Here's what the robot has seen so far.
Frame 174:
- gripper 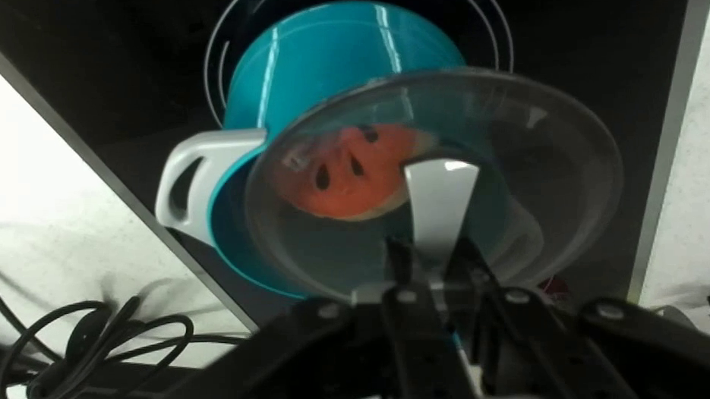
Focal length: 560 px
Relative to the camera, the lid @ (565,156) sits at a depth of 154 millimeters.
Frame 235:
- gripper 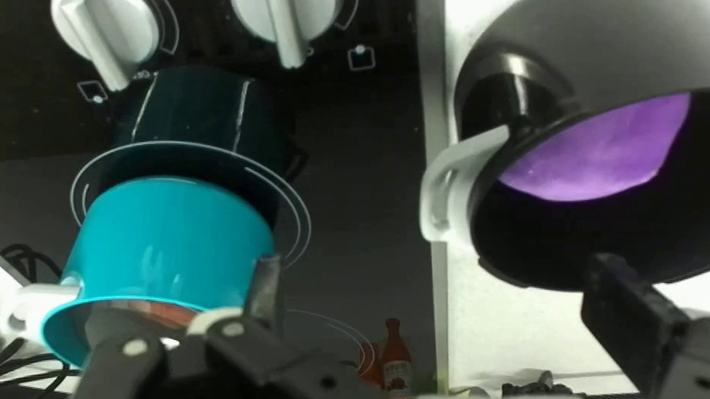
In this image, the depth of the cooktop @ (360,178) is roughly 310 millimeters.
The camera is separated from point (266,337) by 111 millimeters.
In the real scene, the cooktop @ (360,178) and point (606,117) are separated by 137 millimeters, point to point.
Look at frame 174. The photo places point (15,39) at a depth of 240 millimeters.
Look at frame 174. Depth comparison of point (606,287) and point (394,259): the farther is point (606,287).
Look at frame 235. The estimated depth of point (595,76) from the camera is 173 millimeters.
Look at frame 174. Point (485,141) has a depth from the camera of 148 millimeters.
